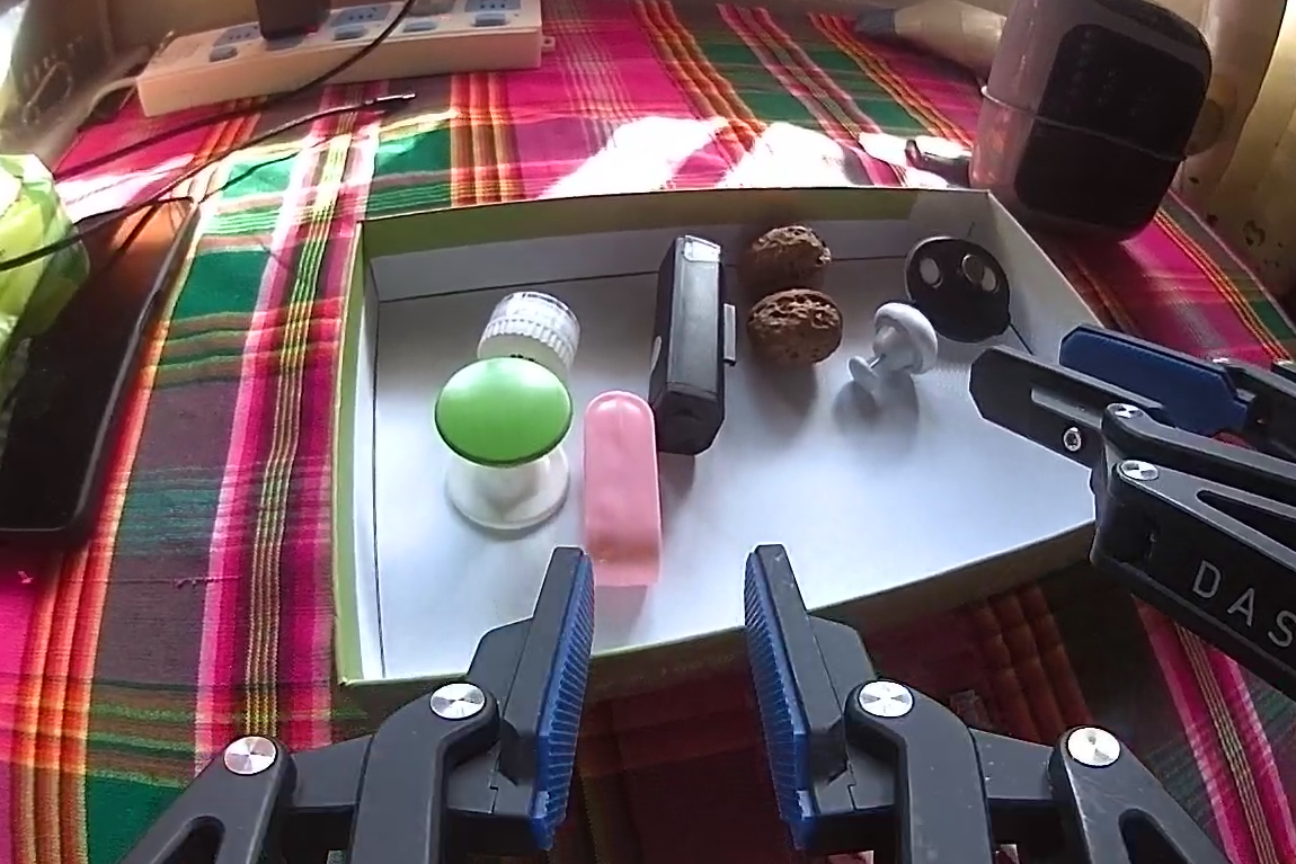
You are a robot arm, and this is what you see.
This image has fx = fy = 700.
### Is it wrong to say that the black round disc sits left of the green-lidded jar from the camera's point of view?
yes

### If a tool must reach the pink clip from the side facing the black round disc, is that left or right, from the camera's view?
right

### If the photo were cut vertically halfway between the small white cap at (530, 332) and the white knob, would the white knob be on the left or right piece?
right

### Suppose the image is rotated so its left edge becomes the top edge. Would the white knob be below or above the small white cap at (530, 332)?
below

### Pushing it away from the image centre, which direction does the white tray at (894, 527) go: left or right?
right

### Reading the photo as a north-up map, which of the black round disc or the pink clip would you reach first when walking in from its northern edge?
the black round disc

